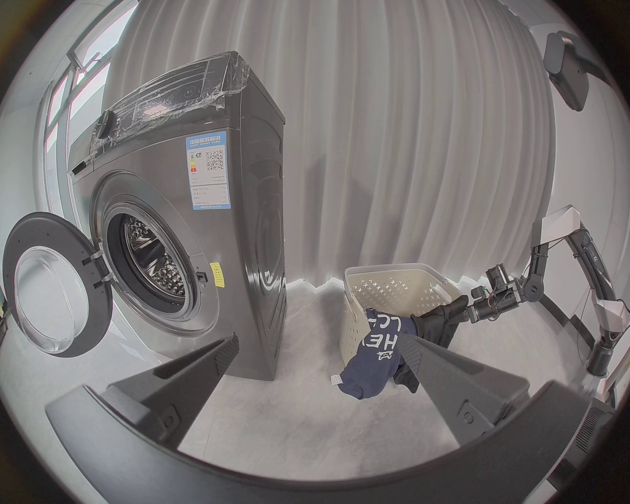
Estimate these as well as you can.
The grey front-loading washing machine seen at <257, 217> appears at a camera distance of 34 centimeters.
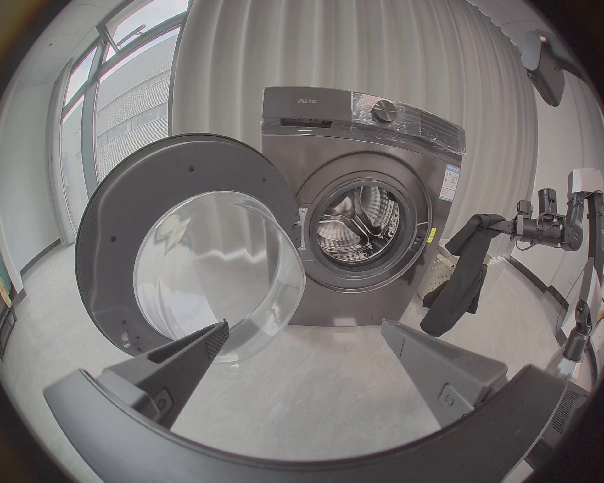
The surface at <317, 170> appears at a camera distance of 40 centimeters.
